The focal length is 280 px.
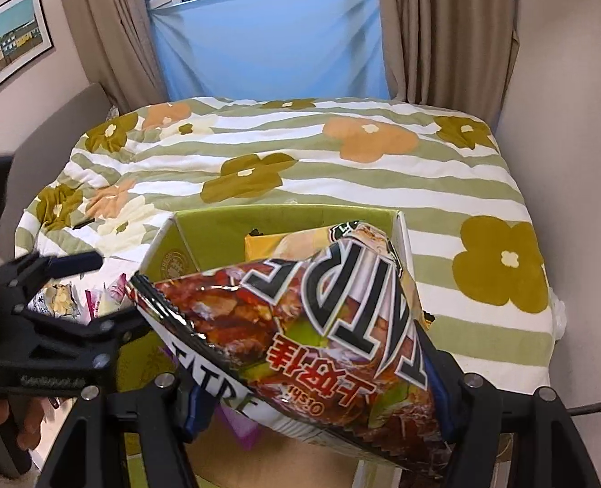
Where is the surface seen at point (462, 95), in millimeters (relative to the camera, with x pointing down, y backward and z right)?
(-709, -1001, 740)

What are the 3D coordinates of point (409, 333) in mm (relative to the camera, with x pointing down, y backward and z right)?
(29, -82, 35)

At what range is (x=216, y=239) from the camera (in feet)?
1.013

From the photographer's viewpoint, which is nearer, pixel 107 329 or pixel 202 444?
pixel 107 329

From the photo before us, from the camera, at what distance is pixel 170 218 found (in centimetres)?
29.1

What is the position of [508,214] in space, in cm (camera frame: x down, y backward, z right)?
(-8.3, -56.9, 53.4)

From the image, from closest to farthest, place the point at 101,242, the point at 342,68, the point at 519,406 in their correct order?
the point at 519,406, the point at 101,242, the point at 342,68

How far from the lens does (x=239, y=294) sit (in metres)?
0.074

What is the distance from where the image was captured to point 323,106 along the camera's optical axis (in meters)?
1.034

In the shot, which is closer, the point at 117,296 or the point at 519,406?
the point at 519,406

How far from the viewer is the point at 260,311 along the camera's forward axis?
0.072m

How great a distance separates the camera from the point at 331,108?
0.997 metres

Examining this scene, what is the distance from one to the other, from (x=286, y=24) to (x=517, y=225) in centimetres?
128.1

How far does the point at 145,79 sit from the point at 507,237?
1.742 metres

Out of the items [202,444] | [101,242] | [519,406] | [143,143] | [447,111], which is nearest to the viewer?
[519,406]

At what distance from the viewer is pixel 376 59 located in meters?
1.090

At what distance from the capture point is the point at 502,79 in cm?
77.8

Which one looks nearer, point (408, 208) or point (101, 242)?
point (408, 208)

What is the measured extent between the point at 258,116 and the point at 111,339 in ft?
3.491

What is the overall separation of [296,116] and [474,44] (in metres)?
0.837

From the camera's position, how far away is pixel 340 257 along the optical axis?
0.286 feet

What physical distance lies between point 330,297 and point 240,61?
1539 mm

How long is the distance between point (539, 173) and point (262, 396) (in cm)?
102.7
